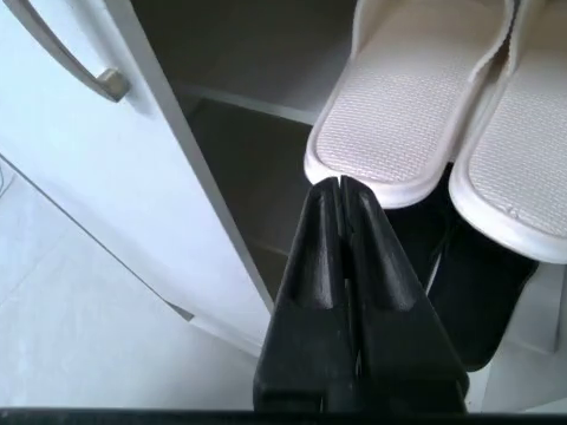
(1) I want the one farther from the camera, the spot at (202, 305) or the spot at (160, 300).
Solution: the spot at (160, 300)
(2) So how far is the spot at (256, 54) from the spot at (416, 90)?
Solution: around 5.9 in
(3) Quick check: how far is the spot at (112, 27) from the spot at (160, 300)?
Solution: around 27.8 in
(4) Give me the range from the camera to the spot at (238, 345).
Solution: around 29.6 in
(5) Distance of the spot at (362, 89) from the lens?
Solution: around 9.5 in
